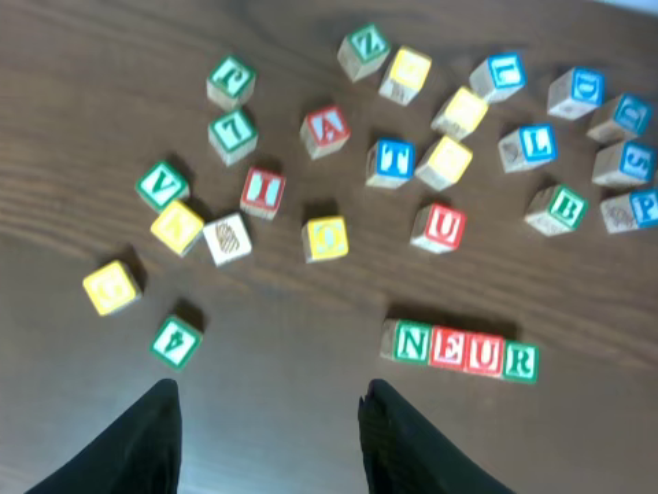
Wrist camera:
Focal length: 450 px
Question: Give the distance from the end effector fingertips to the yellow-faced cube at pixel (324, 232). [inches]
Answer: 10.5 in.

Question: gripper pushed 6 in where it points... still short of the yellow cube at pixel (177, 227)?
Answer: Yes.

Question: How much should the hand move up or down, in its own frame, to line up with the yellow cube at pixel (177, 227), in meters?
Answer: 0.064 m down.

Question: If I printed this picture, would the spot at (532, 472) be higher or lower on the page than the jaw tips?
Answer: Lower.

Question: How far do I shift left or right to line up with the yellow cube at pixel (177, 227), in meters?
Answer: 0.069 m left.

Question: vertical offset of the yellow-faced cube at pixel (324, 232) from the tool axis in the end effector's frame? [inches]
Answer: 2.9 in down.

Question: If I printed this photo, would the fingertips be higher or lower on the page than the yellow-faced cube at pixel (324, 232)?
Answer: Lower.

